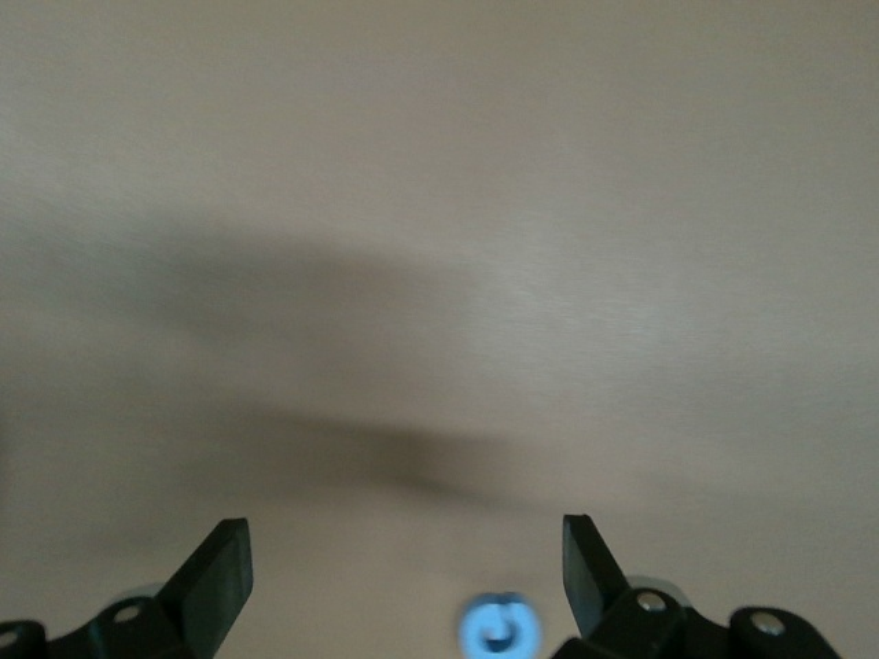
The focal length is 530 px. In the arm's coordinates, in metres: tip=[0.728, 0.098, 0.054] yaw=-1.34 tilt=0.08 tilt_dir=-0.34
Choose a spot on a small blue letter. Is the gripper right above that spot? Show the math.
Small blue letter: pixel (497, 630)
Where the gripper would land: (408, 469)
Error right in the picture: about 0.036 m
Error up in the picture: about -0.069 m
Picture right, in the arm's axes = (cos(yaw), sin(yaw)) = (cos(-1.34), sin(-1.34)) = (0.229, -0.973)
Picture up, in the arm's axes = (-sin(yaw), cos(yaw)) = (0.973, 0.229)
Move = error right * picture right + error up * picture up = 0.036 * (0.229, -0.973) + (-0.069) * (0.973, 0.229) = (-0.059, -0.051) m
Target = tip + move = (0.728, 0.098) + (-0.059, -0.051) = (0.669, 0.047) m
Length of the move = sqrt((-0.059)^2 + (-0.051)^2) = 0.078 m
Lined up (within 0.02 m)? 0.078 >= 0.02, so no
